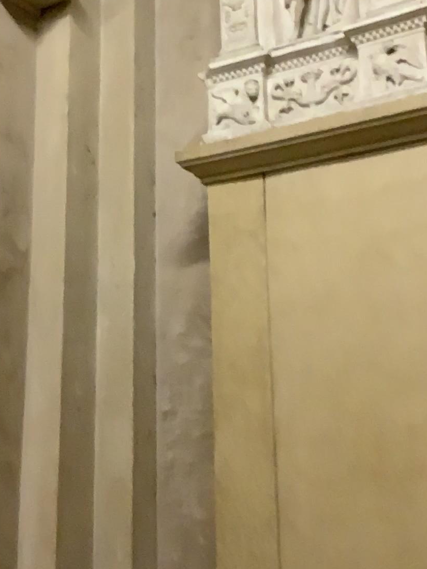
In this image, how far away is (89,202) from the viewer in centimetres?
318

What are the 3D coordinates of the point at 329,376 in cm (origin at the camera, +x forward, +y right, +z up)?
(261, 36, -28)

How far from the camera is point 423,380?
8.07ft

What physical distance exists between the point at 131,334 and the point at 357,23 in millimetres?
1374

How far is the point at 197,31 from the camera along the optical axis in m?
3.42

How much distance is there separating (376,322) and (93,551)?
1.28 meters

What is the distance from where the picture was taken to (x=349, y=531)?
8.22ft

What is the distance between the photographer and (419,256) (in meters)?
2.52

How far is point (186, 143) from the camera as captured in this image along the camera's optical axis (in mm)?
3059

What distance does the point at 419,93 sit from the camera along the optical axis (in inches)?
100

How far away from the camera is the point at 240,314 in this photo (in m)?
2.77

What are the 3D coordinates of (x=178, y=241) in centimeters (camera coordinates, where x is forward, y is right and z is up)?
(326, -14, 17)

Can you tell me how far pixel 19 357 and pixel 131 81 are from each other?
1192 millimetres

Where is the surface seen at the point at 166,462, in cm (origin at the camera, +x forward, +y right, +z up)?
(310, -17, -65)

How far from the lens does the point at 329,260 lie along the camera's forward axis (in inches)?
105
